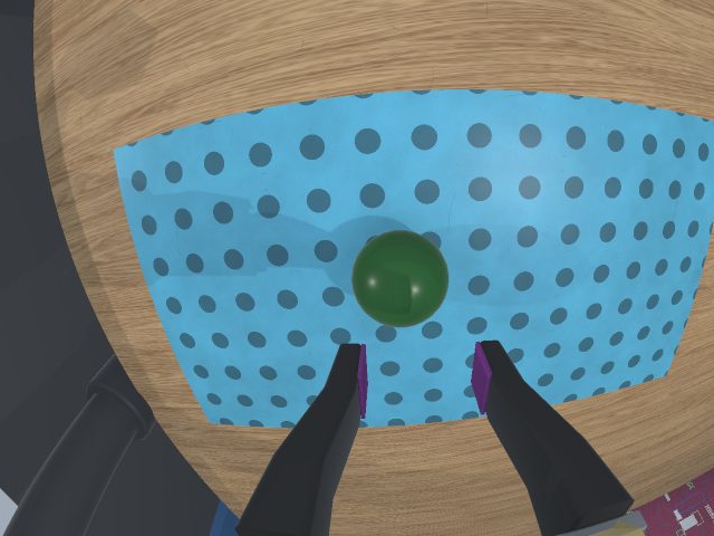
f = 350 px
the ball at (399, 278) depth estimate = 6.8 inches.
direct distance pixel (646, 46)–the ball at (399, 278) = 9.5 inches.
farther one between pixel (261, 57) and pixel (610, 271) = Pixel (610, 271).
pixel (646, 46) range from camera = 5.7 inches.
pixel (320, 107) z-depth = 7.5 inches.
